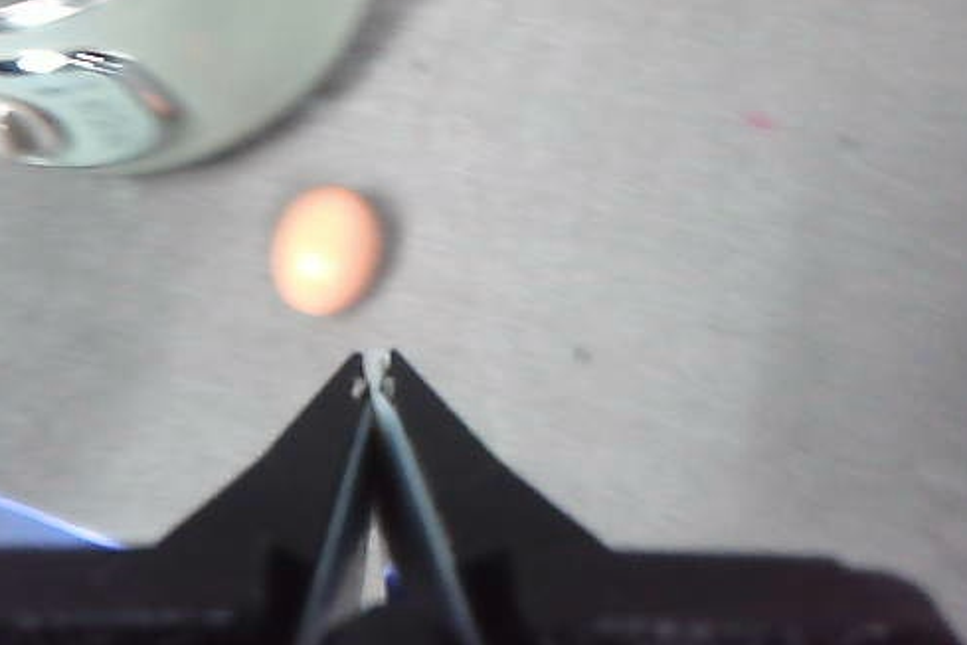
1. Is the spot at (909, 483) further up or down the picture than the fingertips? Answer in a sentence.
In the picture, the spot at (909, 483) appears further down.
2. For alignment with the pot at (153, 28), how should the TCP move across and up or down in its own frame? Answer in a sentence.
The offset is 85 mm to the left and 10 mm up.
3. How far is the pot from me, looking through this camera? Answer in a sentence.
That's 345 mm.
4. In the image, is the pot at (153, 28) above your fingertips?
Yes.
